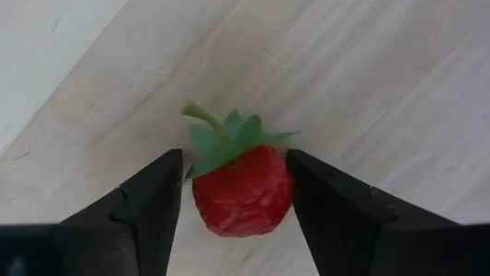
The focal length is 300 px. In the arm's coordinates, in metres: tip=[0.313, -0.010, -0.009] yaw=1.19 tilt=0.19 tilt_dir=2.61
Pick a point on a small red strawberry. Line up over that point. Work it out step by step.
Small red strawberry: pixel (242, 182)
Where the gripper would land: (236, 165)
Gap right in the picture: about -0.001 m
Gap up in the picture: about 0.002 m
Picture right, in the arm's axes = (cos(yaw), sin(yaw)) = (cos(1.19), sin(1.19)) = (0.372, 0.928)
Picture up, in the arm's axes = (-sin(yaw), cos(yaw)) = (-0.928, 0.372)
Move = gap right * picture right + gap up * picture up = -0.001 * (0.372, 0.928) + 0.002 * (-0.928, 0.372) = (-0.002, 0.000) m
Target = tip + move = (0.313, -0.010) + (-0.002, 0.000) = (0.311, -0.010) m
Length of the move = sqrt((-0.002)^2 + 0.000^2) = 0.002 m
Lined up before the move (within 0.02 m)? 0.002 < 0.02, so yes
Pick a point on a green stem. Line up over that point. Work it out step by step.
Green stem: pixel (193, 110)
Where the gripper would land: (236, 165)
Gap right in the picture: about -0.015 m
Gap up in the picture: about 0.020 m
Picture right, in the arm's axes = (cos(yaw), sin(yaw)) = (cos(1.19), sin(1.19)) = (0.372, 0.928)
Picture up, in the arm's axes = (-sin(yaw), cos(yaw)) = (-0.928, 0.372)
Move = gap right * picture right + gap up * picture up = -0.015 * (0.372, 0.928) + 0.020 * (-0.928, 0.372) = (-0.024, -0.006) m
Target = tip + move = (0.313, -0.010) + (-0.024, -0.006) = (0.289, -0.016) m
Length of the move = sqrt((-0.024)^2 + (-0.006)^2) = 0.025 m
Lined up before the move (within 0.02 m)? 0.025 >= 0.02, so no
